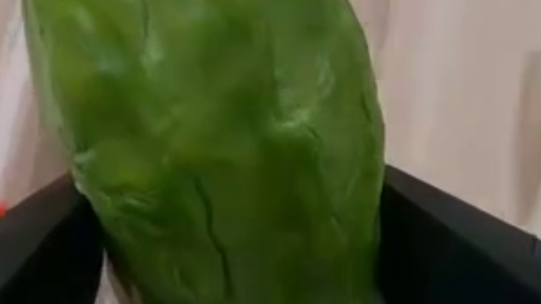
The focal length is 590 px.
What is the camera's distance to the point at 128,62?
73 millimetres

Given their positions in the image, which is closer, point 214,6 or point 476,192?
point 214,6

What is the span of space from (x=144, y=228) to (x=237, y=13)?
3.2 centimetres

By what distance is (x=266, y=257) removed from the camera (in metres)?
0.085

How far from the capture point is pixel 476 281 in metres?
0.077

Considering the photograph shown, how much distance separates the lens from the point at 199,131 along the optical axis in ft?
0.248

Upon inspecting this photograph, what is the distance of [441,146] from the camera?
0.359 m

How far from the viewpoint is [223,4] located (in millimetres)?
73

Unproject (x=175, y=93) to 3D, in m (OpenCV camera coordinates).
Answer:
(-0.012, -0.007, 0.074)

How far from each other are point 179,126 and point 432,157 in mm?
301

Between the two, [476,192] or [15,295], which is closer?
[15,295]

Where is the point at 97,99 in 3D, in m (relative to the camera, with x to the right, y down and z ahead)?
(-0.023, -0.007, 0.075)

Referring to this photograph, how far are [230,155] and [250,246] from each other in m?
0.014

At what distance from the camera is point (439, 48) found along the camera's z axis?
14.30 inches

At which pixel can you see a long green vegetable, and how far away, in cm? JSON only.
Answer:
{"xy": [203, 106], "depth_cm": 7.5}

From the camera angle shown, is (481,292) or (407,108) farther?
(407,108)

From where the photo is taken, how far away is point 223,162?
0.255 ft

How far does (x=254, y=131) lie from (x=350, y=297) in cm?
3.4
